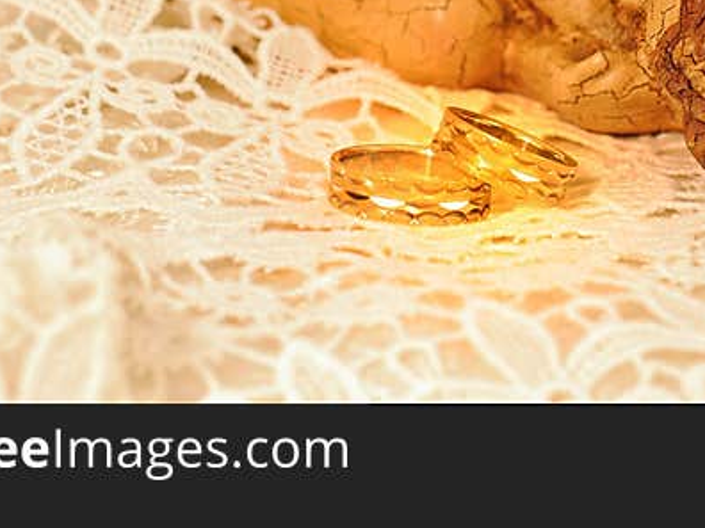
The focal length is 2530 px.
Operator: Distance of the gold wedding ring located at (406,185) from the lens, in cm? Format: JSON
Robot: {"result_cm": 32.8}
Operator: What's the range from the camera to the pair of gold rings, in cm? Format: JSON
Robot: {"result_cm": 33.0}
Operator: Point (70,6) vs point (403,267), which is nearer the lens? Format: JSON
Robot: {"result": "point (403,267)"}
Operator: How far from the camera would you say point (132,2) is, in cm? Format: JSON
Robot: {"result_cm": 36.5}
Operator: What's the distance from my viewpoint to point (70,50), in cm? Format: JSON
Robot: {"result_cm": 36.2}
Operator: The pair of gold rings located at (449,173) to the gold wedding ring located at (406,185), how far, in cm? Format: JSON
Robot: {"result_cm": 0.6}
